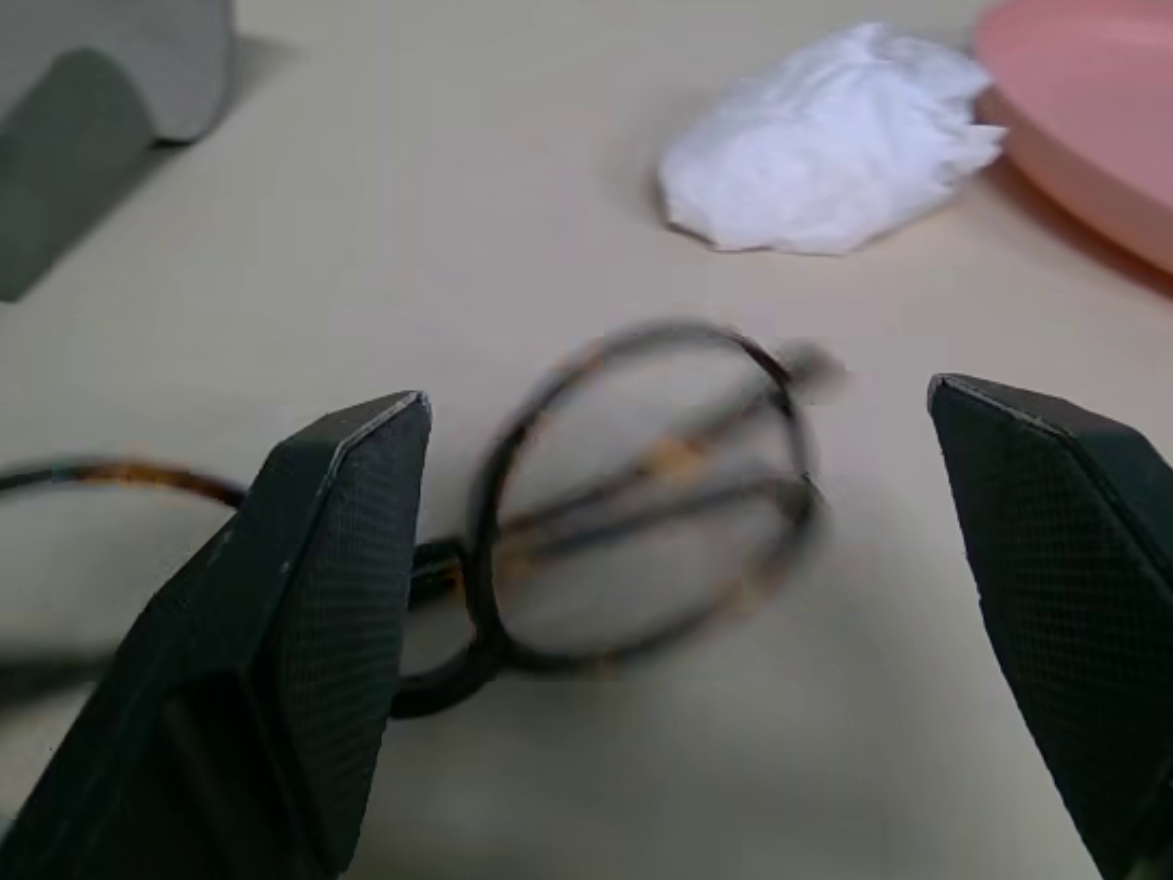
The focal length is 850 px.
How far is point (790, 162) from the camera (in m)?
0.209
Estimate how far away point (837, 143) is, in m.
0.209
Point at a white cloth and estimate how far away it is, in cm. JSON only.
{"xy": [831, 149], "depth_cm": 21.0}
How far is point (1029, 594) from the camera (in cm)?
7.9
